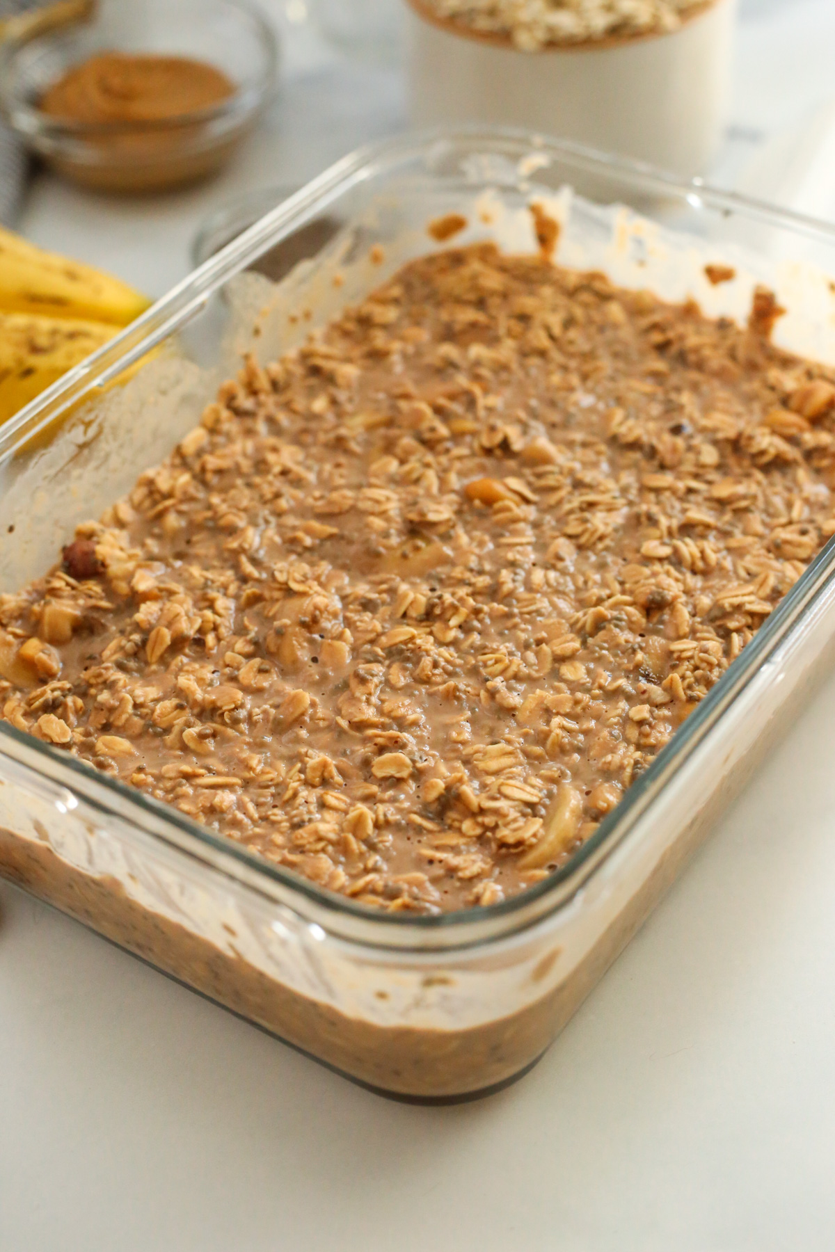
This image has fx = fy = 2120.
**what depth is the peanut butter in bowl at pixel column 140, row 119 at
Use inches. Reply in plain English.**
33.9 inches.

